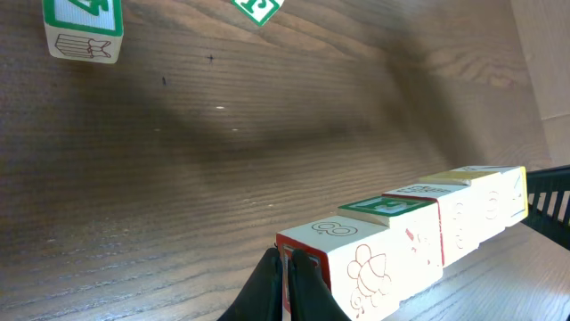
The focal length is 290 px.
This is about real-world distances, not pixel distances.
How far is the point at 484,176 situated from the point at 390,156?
15.6 centimetres

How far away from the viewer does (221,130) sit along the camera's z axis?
0.638 feet

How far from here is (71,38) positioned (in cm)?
13.3

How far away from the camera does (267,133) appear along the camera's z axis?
0.711 feet

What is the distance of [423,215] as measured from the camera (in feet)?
0.378

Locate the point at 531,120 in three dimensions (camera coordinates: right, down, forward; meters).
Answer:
(0.550, -0.090, 0.646)

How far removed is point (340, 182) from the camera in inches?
10.02

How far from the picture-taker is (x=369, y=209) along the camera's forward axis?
0.400 ft

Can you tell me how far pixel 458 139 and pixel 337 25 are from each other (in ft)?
0.822

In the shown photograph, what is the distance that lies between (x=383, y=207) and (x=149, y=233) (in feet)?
0.409

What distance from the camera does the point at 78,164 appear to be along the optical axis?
145 millimetres

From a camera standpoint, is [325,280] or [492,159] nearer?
[325,280]

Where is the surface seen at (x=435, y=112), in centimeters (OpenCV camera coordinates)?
(19.6, -6.3, 38.1)

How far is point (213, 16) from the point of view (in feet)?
0.671

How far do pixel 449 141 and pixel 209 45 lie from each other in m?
0.337

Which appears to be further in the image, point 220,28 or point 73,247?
point 220,28

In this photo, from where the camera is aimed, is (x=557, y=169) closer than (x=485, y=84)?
Yes

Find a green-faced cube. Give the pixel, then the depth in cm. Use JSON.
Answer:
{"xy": [83, 25], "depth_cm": 13.0}
